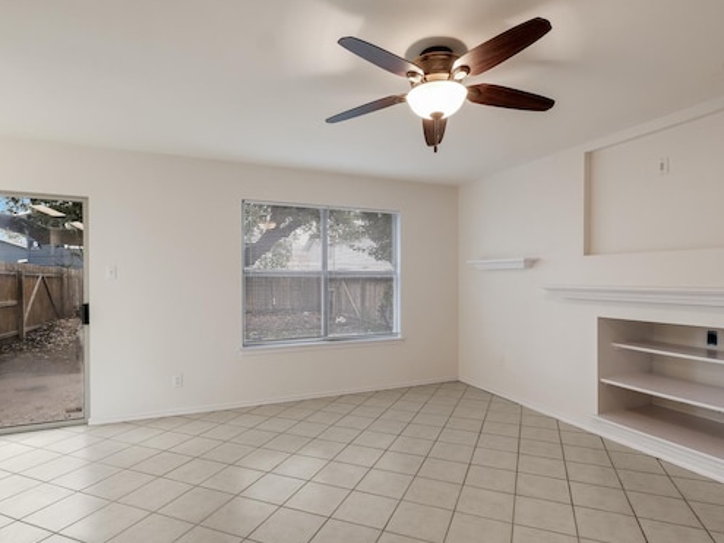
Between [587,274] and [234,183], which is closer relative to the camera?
[587,274]

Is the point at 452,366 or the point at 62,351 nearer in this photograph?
the point at 62,351

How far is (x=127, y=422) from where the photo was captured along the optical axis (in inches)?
147

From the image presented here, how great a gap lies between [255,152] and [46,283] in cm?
221

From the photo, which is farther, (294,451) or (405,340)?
(405,340)

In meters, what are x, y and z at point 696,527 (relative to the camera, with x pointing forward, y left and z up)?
(2.04, -1.79, -1.36)

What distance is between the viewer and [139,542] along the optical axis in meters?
2.02

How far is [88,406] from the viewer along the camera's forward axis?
12.1ft

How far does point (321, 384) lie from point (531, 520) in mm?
2704

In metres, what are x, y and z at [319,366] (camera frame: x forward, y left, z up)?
(4.45, 0.47, -1.07)

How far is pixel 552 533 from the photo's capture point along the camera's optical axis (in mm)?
2019

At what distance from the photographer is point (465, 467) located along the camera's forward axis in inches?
108

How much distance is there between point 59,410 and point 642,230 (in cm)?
527

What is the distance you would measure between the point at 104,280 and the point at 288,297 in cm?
172

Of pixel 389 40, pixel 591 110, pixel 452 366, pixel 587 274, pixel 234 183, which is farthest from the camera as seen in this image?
pixel 452 366

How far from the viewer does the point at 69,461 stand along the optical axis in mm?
2931

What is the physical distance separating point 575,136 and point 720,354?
2.00 m

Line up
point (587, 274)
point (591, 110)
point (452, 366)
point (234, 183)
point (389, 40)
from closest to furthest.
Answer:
point (389, 40) → point (591, 110) → point (587, 274) → point (234, 183) → point (452, 366)

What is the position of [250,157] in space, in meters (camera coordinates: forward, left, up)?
(3.96, 1.08, 1.11)

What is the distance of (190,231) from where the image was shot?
398 cm

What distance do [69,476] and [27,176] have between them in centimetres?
251

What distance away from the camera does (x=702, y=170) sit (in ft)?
9.15

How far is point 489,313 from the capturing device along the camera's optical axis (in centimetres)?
463
